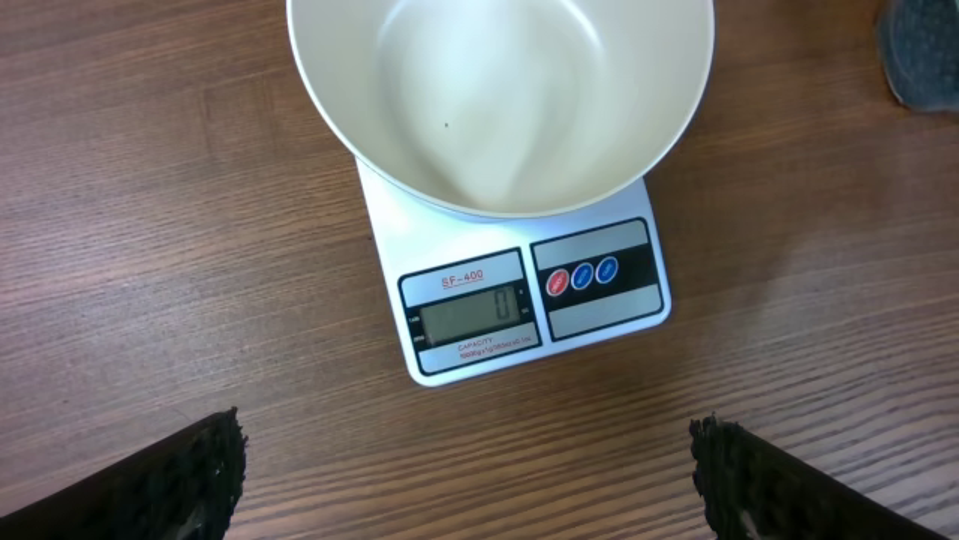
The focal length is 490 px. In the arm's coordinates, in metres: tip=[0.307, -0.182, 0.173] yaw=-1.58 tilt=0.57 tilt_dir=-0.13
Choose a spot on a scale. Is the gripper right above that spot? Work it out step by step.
Scale: at (517, 290)
Where the gripper would land: (454, 366)
Offset right in the picture ≈ 0.033 m
Offset up in the picture ≈ 0.041 m
Picture right, in the arm's axes = (cos(yaw), sin(yaw)) = (cos(-1.58), sin(-1.58)) = (-0.009, -1.000)
Picture up, in the arm's axes = (-sin(yaw), cos(yaw)) = (1.000, -0.009)
Move = offset right · picture right + offset up · picture up = 0.033 · (-0.009, -1.000) + 0.041 · (1.000, -0.009) = (0.041, -0.033) m
New position = tip + move = (0.307, -0.182) + (0.041, -0.033) = (0.348, -0.215) m
Distance to move = √(0.041² + (-0.033)²) = 0.053 m
Lined up (within 0.02 m)? 0.053 ≥ 0.02, so no
